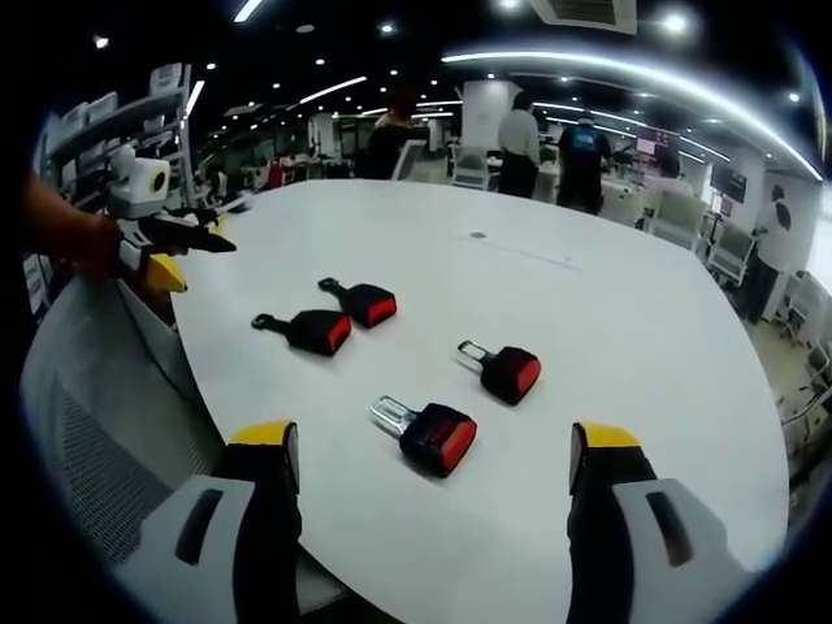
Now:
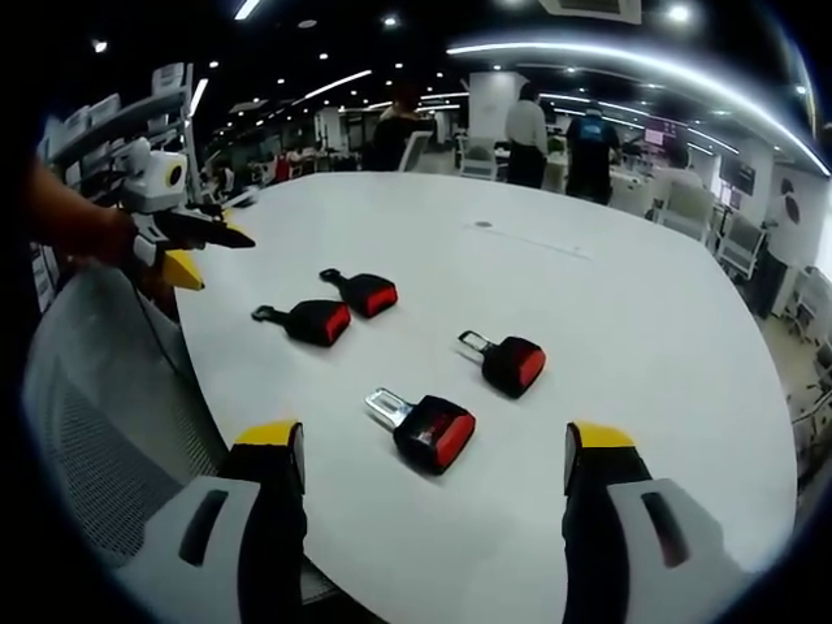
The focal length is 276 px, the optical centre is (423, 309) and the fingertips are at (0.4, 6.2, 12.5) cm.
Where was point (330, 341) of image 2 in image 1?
[332, 350]
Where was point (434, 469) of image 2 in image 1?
[440, 473]
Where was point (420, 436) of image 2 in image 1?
[426, 441]
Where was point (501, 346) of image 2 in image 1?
[498, 355]
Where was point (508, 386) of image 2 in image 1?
[507, 394]
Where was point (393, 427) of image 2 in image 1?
[398, 433]
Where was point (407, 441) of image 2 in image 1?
[413, 446]
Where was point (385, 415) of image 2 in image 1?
[389, 422]
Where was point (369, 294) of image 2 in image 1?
[370, 305]
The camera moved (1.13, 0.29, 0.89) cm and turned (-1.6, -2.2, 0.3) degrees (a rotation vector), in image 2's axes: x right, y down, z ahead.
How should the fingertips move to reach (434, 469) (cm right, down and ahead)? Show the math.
Same point in image 1: (440, 473)
Lens distortion: large, but it mostly cancels out here
Corrected for the turn = (440, 473) rotated by (1.6, 2.2, -0.3) degrees = (451, 463)
Disparity in x = 451 - 434 = 17 px
Pixels from centre = 451 - 423 = 28 px
Depth = (focal length * move right - pixels from centre * move ahead) / disparity = (276 * 1.13 - 28 * 0.89) / 17 = (311.88 - 24.92) / 17 = 286.96 / 17 = 16.9 cm
Right of the camera ~ 0.8 cm
Down from the camera ~ 11.3 cm
Offset = (right, down, depth) - fingertips = (0.8, 11.3, 16.9) - (0.4, 6.2, 12.5) = (0.4, 5.1, 4.4) cm
Between the fingers? no
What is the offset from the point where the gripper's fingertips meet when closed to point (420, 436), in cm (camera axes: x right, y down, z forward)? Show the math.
Same point in image 1: (426, 441)
Lens distortion: small
Corrected for the turn = (426, 441) rotated by (1.6, 2.2, -0.3) degrees = (437, 432)
Disparity in x = 437 - 420 = 17 px
Pixels from centre = 437 - 423 = 14 px
Depth = (focal length * move right - pixels from centre * move ahead) / disparity = (276 * 1.13 - 14 * 0.89) / 17 = (311.88 - 12.46) / 17 = 299.42 / 17 = 17.6 cm
Right of the camera ~ -0.2 cm
Down from the camera ~ 8.8 cm
Offset = (right, down, depth) - fingertips = (-0.2, 8.8, 17.6) - (0.4, 6.2, 12.5) = (-0.6, 2.6, 5.1) cm
Between the fingers? no
